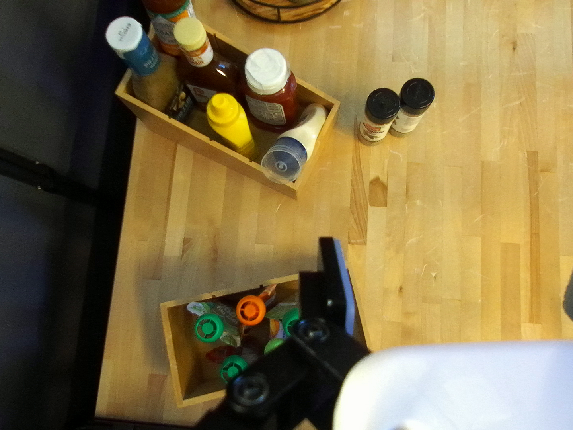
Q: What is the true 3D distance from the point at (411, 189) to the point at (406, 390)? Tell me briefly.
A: I get 60.1 centimetres.
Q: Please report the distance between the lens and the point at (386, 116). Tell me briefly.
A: Its depth is about 55.8 centimetres.
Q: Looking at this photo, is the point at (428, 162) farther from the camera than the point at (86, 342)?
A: Nope.
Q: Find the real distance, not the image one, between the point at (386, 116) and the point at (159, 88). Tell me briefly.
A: ~30.0 centimetres
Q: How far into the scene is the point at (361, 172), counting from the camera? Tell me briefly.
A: Somewhere near 65.3 centimetres.
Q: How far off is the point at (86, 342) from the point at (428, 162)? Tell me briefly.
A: Best guess: 69.8 centimetres.
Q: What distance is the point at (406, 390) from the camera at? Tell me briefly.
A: About 7.2 centimetres.
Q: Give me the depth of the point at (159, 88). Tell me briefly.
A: I'd say 55.2 centimetres.
